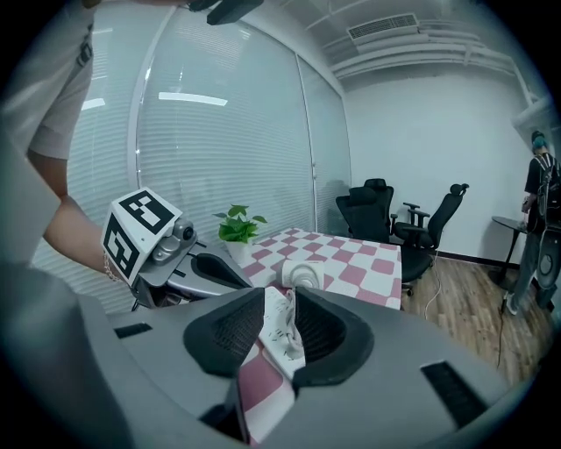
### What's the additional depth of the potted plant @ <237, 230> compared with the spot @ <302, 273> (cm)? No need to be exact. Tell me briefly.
Estimated 18 centimeters.

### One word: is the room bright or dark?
Bright

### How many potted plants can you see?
There is one potted plant.

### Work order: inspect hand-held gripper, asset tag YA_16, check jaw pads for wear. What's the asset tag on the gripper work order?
The asset tag is YA_16.

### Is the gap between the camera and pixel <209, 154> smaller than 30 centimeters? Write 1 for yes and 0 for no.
0

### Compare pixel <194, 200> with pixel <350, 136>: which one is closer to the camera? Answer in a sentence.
It looks like pixel <194, 200> is nearer.

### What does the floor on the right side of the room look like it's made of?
Wood or wood-look planks

